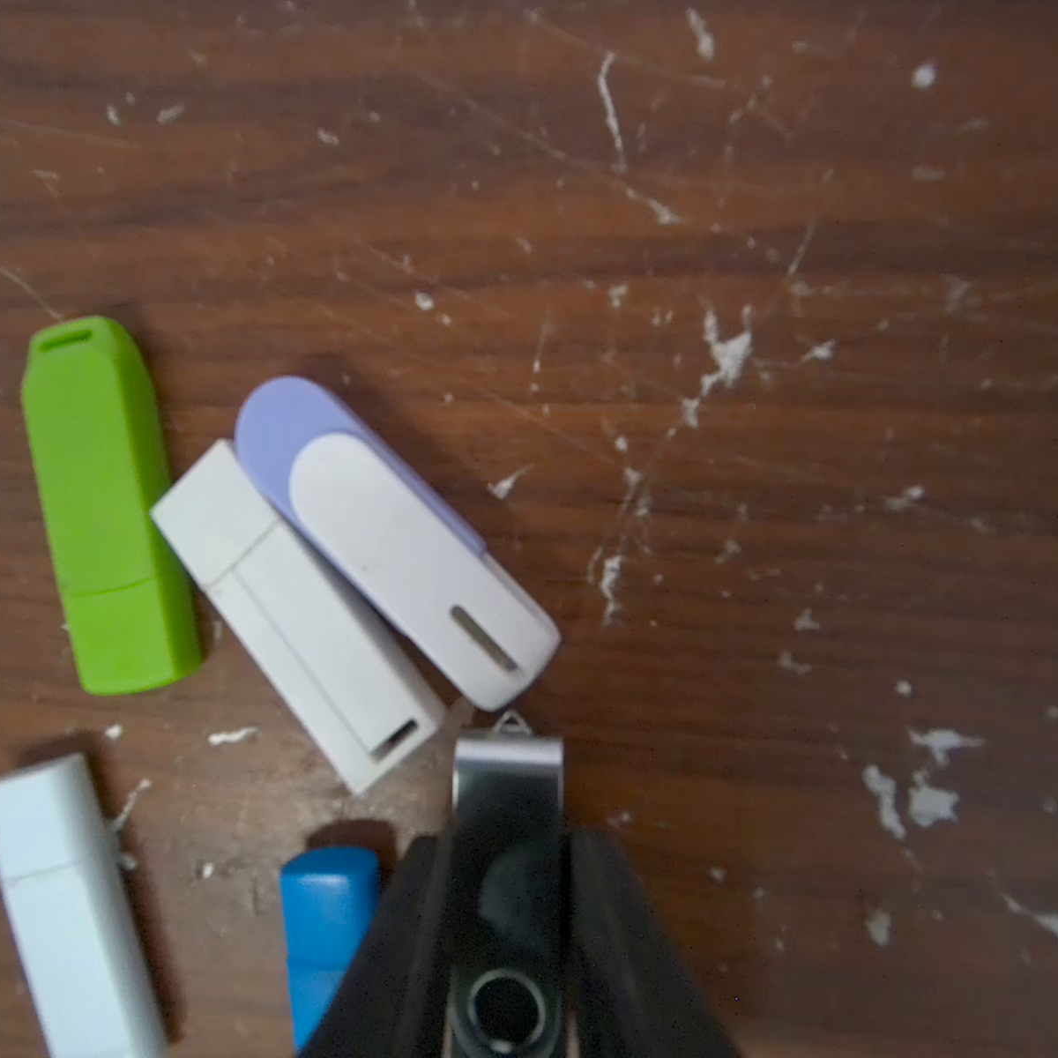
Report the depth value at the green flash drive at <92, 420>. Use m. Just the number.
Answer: 0.102
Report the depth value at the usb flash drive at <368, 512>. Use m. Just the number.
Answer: 0.094
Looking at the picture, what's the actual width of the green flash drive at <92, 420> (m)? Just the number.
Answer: 0.021
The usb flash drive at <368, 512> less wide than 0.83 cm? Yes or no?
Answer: no
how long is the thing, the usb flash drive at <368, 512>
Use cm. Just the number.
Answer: 6.3
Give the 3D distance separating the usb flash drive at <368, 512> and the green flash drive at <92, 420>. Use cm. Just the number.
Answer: 5.2
